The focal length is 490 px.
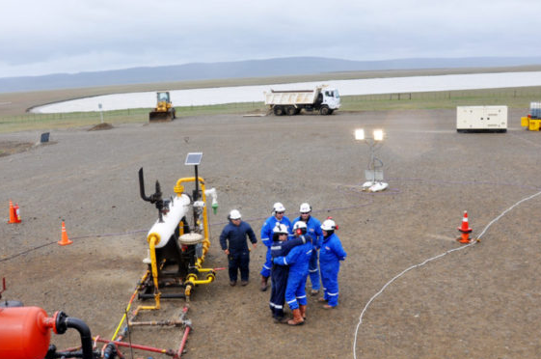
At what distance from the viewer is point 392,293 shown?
8.95 metres

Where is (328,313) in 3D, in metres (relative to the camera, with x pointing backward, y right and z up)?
(-8.39, 0.96, -2.23)

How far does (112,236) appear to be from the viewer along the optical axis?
498 inches

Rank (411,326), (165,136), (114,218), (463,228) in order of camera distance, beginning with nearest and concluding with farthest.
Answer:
(411,326) < (463,228) < (114,218) < (165,136)

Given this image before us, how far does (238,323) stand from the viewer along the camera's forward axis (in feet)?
26.4

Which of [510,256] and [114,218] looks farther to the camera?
[114,218]

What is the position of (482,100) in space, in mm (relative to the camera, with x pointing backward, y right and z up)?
(-50830, 21275, 7923)

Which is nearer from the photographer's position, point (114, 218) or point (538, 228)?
point (538, 228)

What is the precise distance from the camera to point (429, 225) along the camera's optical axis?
41.4ft

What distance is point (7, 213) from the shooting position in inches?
590

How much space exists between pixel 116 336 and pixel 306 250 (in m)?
3.25

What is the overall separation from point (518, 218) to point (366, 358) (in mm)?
7684

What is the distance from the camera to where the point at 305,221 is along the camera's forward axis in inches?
348

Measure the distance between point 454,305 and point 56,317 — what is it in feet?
20.8

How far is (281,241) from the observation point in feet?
26.1

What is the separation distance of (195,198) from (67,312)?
318cm

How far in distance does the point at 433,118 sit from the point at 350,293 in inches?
1177

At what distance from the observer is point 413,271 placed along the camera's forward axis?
32.3ft

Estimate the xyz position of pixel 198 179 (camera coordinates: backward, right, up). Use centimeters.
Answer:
(-1010, -149, -1)

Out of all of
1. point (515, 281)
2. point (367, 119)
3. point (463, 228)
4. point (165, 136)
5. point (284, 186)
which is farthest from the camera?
point (367, 119)

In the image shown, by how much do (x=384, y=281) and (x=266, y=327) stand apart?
273 centimetres

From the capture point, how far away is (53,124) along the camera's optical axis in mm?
44446
